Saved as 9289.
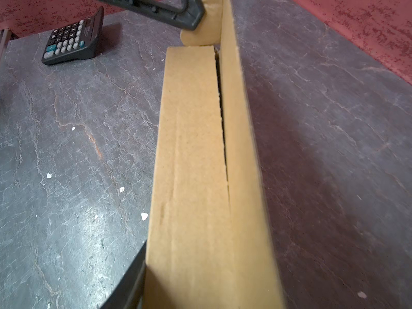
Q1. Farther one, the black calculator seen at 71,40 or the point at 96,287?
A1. The black calculator seen at 71,40.

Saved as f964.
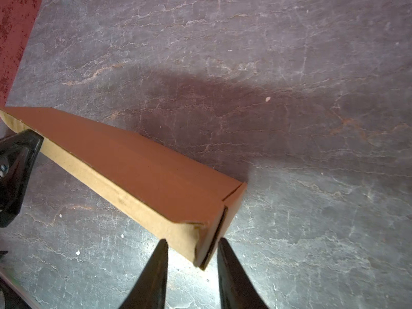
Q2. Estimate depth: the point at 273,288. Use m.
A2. About 0.221 metres.

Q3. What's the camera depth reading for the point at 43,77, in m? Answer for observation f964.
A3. About 0.396 metres.

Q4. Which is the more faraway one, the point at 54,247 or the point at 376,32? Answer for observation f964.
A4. The point at 54,247.

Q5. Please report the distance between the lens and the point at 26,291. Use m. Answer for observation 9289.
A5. About 0.176 metres.

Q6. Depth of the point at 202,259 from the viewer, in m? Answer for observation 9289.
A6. About 0.071 metres.

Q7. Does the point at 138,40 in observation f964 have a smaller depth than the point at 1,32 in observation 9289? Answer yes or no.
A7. Yes.

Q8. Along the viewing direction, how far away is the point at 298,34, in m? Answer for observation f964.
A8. About 0.255 metres.

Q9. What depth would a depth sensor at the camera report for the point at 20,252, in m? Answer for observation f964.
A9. About 0.334 metres.

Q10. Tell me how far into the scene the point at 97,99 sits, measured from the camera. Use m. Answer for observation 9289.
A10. About 0.299 metres.

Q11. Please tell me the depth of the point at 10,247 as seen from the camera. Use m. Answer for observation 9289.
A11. About 0.192 metres.

